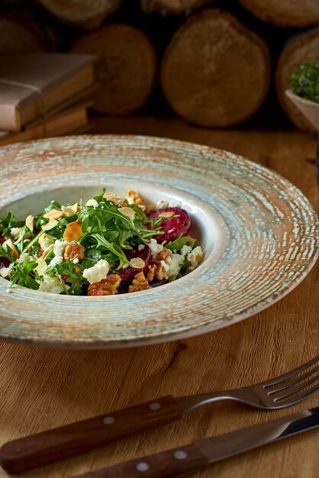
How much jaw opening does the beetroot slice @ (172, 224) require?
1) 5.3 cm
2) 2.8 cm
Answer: 2) 2.8 cm
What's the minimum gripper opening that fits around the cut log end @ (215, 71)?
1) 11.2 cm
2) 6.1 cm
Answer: 1) 11.2 cm
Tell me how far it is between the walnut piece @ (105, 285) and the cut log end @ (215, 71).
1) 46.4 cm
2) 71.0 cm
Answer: 1) 46.4 cm
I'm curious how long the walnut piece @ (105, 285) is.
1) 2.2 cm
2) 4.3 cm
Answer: 1) 2.2 cm
